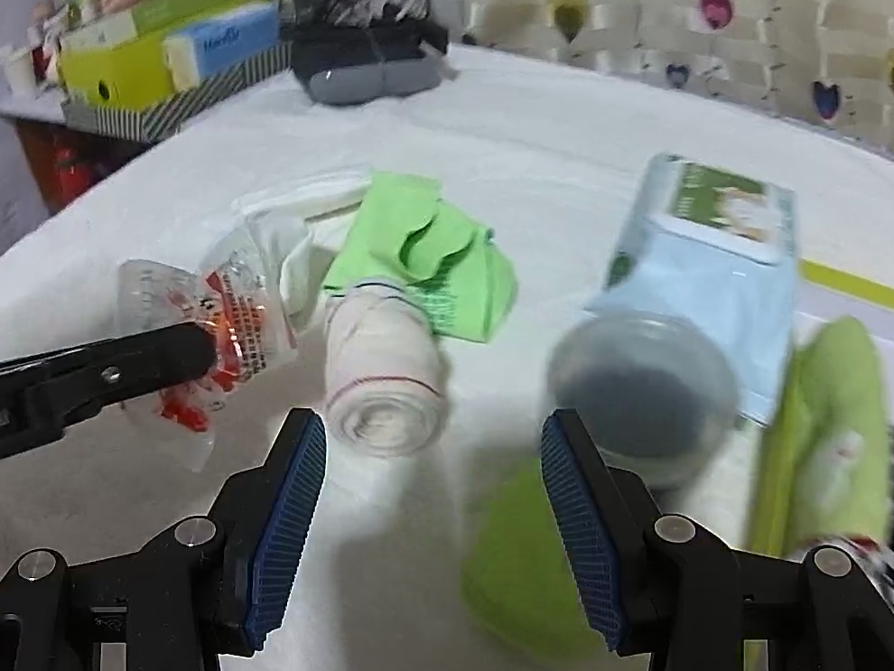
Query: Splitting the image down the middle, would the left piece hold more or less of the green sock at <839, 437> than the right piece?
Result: Less.
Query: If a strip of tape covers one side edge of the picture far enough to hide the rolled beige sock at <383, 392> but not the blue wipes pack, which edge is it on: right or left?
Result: Left.
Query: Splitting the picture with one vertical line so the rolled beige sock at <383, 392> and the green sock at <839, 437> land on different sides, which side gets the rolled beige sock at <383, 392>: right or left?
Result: Left.
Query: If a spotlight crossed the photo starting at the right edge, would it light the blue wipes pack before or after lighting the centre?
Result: Before.
